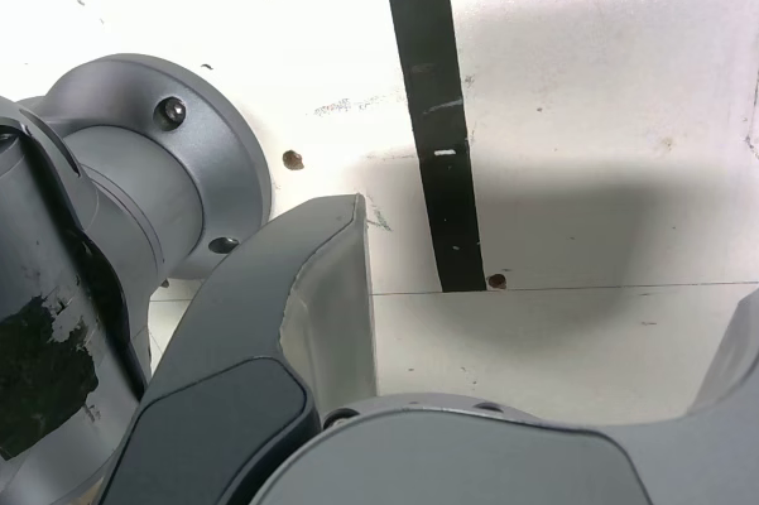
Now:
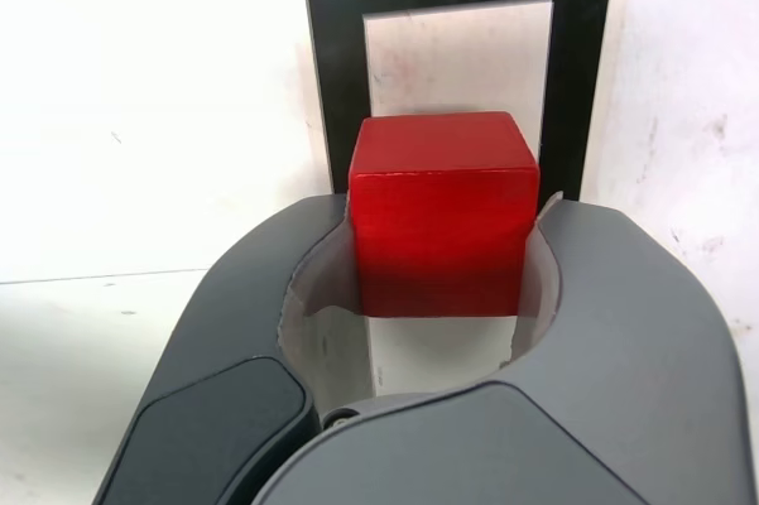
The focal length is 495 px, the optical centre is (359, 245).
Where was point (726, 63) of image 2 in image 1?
out of view
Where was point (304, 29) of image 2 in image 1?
out of view
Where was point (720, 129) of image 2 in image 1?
out of view
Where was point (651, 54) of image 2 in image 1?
out of view
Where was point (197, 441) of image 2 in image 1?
on the gripper
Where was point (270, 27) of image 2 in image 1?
out of view
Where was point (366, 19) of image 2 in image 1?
out of view
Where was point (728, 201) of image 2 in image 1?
out of view
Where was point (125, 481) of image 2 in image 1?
on the gripper
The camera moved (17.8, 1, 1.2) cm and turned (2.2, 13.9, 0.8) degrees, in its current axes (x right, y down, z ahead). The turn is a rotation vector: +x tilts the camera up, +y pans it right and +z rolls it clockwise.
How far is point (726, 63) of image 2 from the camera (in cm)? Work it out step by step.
In image 1: out of view, so can't triangulate
Estimated depth: about 17.0 cm
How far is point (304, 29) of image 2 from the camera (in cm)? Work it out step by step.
In image 1: out of view, so can't triangulate
Estimated depth: about 16.4 cm
